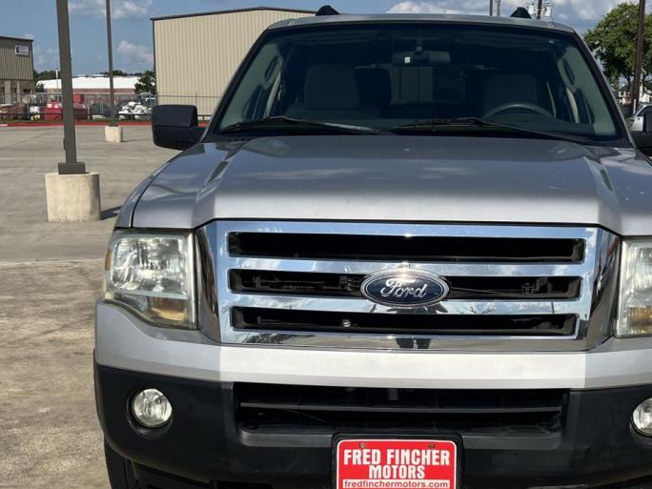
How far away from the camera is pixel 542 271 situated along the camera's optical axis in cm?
290

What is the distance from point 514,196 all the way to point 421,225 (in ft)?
0.95

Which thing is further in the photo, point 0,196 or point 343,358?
point 0,196

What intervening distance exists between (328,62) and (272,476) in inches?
85.7

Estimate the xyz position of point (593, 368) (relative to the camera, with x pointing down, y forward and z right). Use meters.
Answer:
(0.35, 2.85, 0.75)

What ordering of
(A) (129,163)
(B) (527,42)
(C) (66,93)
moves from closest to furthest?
(B) (527,42)
(C) (66,93)
(A) (129,163)

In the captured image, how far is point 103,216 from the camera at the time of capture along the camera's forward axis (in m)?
13.2

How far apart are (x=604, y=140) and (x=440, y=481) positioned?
1835 millimetres

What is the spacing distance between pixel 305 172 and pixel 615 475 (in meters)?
1.30

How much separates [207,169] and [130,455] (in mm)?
965

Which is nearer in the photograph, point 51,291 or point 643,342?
point 643,342

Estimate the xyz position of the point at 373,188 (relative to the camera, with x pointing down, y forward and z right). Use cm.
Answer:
(-16, 303, 14)

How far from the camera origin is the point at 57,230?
39.2ft

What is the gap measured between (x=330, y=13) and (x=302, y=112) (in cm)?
105

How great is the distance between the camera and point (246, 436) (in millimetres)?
2923

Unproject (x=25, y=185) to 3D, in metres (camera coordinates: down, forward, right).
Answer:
(-0.97, 17.97, -4.99)

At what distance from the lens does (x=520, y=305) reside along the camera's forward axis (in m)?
2.88

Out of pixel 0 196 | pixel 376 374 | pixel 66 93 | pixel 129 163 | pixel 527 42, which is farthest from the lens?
pixel 129 163

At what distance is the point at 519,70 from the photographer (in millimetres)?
4507

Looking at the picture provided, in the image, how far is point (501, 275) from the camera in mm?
2898

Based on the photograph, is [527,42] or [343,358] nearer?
[343,358]

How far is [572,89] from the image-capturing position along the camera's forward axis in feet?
14.7

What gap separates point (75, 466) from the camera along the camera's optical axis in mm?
4369
